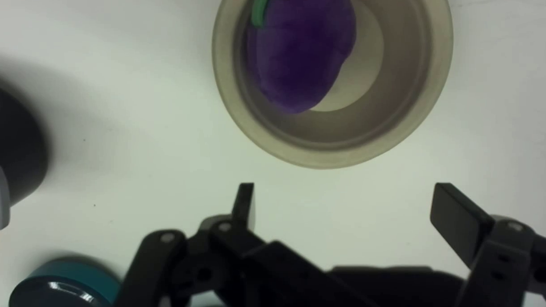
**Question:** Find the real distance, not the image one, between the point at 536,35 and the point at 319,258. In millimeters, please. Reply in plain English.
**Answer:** Somewhere around 258 mm.

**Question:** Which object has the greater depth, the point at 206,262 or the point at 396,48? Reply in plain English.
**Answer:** That's the point at 396,48.

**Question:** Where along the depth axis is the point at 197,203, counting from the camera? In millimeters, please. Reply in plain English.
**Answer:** It's 308 mm away.

